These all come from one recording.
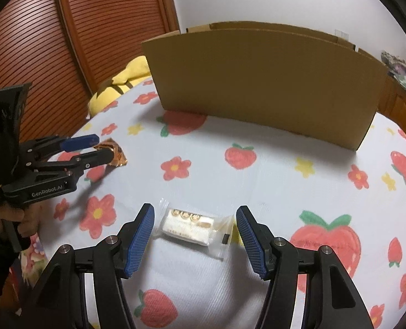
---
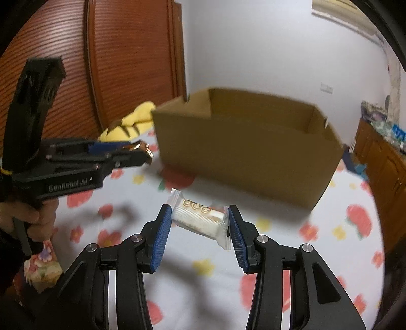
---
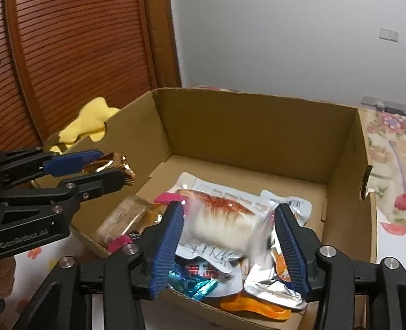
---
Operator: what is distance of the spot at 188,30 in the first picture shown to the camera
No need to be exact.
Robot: Approx. 250 mm.
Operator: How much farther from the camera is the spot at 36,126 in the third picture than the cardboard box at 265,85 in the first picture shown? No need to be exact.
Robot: 511 mm.
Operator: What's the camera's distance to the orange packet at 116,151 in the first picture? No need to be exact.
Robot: Approx. 191 mm.
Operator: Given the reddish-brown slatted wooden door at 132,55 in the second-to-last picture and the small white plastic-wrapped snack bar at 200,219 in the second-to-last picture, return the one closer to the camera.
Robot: The small white plastic-wrapped snack bar.
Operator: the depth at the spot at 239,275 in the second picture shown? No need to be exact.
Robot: Approx. 148 mm.
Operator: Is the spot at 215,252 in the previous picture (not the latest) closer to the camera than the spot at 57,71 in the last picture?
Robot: Yep.
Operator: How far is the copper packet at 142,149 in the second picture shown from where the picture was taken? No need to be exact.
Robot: Approx. 167 mm.
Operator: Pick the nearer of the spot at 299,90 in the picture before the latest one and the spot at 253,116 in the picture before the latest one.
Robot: The spot at 253,116 in the picture before the latest one.
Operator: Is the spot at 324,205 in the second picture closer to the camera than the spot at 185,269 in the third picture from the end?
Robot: Nope.
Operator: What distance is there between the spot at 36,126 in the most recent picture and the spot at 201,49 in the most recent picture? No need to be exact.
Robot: Approx. 1718 mm.
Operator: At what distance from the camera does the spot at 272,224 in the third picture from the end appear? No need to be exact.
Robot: Approx. 127 mm.
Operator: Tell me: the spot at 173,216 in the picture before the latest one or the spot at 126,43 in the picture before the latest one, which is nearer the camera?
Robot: The spot at 173,216 in the picture before the latest one.
